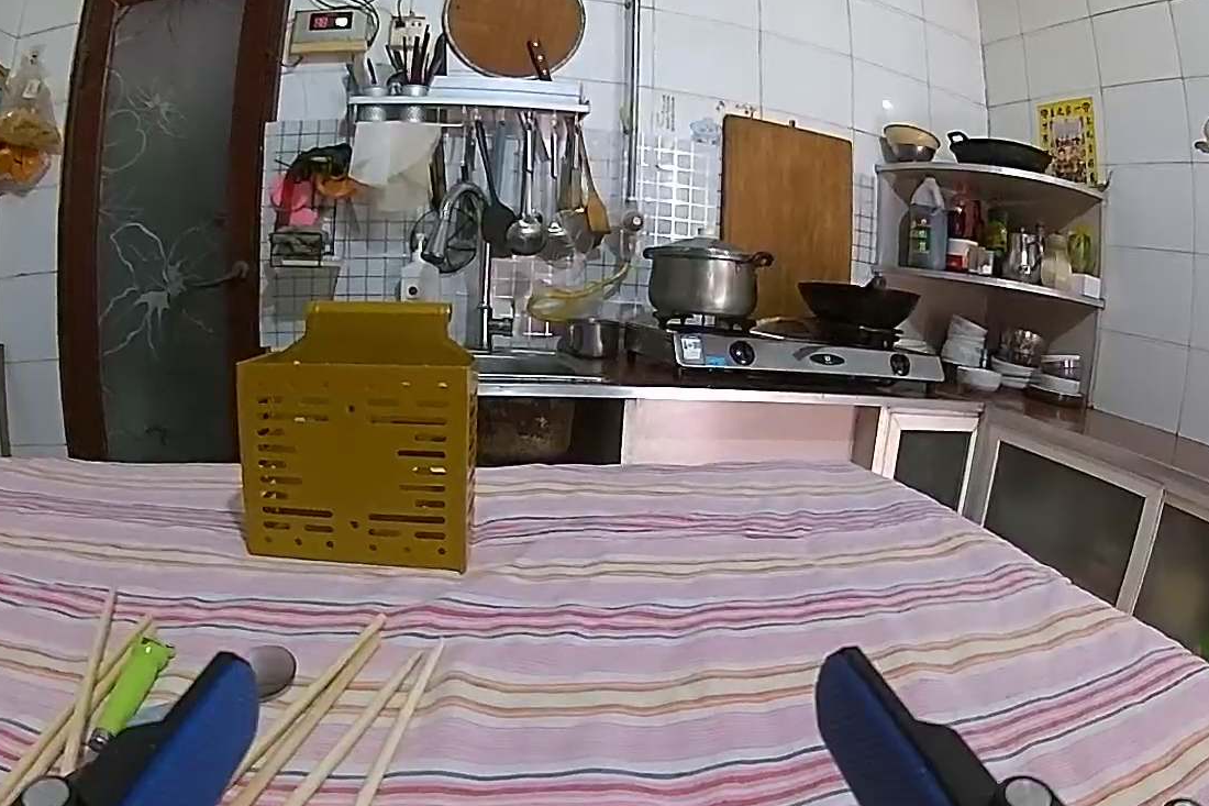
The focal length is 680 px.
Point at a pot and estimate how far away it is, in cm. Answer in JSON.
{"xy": [702, 278], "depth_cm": 136.0}
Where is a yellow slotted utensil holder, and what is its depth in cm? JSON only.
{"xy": [358, 465], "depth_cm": 41.4}
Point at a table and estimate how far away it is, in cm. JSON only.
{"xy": [697, 614], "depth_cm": 36.6}
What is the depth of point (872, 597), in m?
0.374
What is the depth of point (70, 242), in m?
1.495
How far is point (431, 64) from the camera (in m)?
1.493
